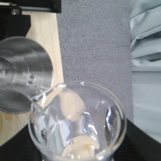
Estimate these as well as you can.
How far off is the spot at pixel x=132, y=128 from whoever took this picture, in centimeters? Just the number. 8.7
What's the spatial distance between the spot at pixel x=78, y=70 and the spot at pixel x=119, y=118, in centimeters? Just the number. 26.1
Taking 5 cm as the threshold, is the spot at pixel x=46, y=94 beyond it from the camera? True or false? True
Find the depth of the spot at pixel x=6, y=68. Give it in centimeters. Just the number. 12.0
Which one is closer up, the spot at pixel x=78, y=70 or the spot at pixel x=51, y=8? spot at pixel x=51, y=8
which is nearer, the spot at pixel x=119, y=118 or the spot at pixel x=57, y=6 spot at pixel x=119, y=118
